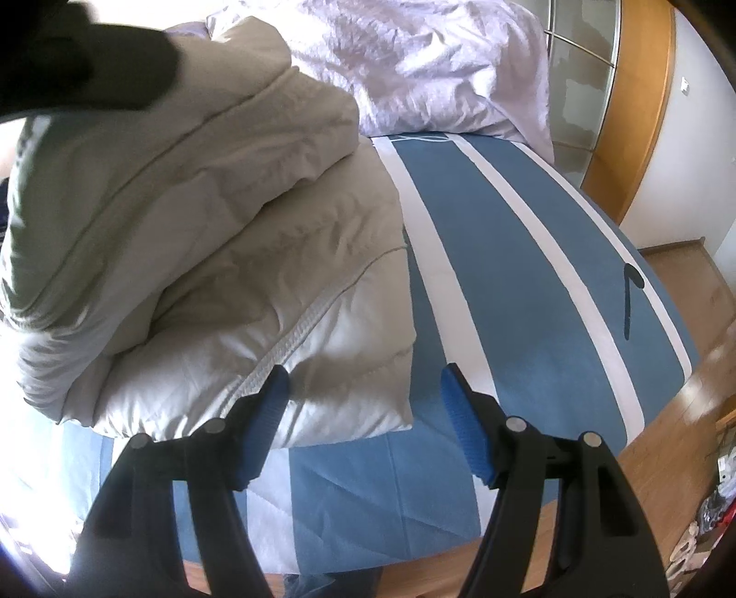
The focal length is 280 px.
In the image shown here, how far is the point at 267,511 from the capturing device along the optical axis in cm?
11.6

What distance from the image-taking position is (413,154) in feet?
1.15

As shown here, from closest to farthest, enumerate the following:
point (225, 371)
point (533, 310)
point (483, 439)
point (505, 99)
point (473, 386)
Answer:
point (483, 439), point (225, 371), point (473, 386), point (533, 310), point (505, 99)

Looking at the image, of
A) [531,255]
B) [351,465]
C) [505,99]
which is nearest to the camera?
[351,465]

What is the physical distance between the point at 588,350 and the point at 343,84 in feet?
1.42

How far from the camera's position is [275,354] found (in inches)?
4.71

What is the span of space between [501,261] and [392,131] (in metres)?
0.30

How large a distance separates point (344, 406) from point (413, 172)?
0.29 m

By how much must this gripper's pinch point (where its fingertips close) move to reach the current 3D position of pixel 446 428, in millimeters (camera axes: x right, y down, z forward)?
(44, 37, 18)

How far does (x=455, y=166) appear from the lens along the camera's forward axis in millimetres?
329

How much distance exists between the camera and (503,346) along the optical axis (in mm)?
176

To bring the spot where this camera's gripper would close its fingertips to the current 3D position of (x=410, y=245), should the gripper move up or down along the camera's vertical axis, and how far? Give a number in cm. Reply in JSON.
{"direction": "up", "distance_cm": 8.5}

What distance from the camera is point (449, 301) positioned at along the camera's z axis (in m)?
0.20

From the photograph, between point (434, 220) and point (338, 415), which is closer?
point (338, 415)

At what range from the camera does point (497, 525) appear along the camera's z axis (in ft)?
0.13

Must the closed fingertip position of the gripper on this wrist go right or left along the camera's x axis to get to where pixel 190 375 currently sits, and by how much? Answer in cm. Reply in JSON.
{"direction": "left", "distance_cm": 8.7}

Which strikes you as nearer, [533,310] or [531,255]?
[533,310]

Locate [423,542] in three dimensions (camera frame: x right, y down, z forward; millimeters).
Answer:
(29, 127, 107)

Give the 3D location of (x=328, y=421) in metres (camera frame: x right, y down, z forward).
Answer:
(-0.018, 0.053, 0.116)

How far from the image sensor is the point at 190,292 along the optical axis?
0.440ft

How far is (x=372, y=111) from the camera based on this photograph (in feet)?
1.16

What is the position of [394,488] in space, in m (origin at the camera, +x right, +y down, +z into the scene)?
(0.014, 0.101, 0.128)

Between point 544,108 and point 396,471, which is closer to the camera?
point 396,471

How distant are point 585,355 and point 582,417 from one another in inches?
1.95

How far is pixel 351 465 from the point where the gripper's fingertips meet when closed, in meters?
0.06

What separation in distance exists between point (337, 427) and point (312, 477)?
0.05m

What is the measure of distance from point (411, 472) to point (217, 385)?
111 mm
